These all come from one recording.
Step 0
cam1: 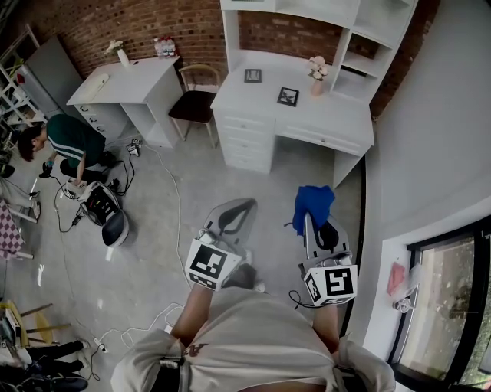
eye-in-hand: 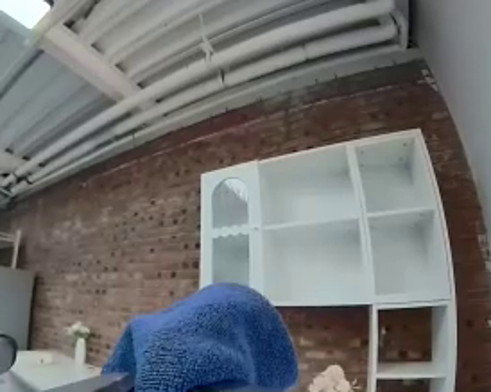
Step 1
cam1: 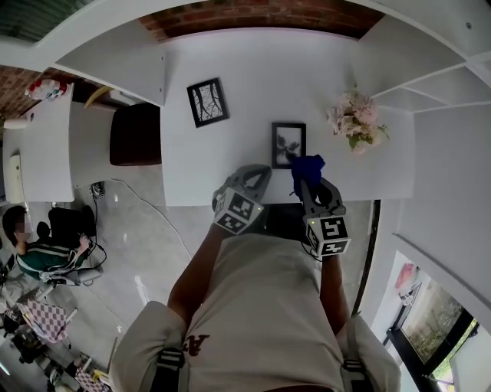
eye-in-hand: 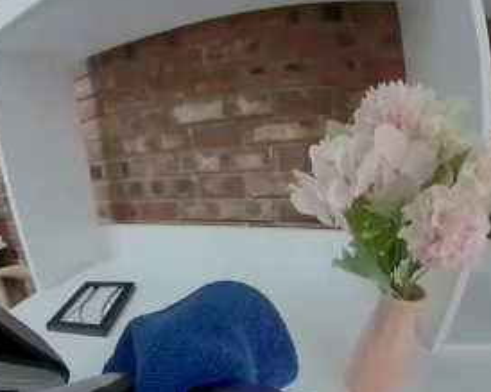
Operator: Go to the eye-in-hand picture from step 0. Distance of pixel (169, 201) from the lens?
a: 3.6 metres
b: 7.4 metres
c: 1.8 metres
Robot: c: 1.8 metres
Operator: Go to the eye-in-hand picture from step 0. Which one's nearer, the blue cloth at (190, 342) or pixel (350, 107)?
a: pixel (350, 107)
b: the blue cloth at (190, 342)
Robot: b: the blue cloth at (190, 342)
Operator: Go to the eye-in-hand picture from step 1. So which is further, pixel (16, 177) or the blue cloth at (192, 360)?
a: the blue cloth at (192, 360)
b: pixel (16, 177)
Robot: b: pixel (16, 177)
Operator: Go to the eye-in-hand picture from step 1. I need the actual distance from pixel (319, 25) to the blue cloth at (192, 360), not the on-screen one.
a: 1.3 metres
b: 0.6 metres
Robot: b: 0.6 metres
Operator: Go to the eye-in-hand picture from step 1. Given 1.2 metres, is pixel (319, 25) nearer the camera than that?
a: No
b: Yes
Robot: b: Yes
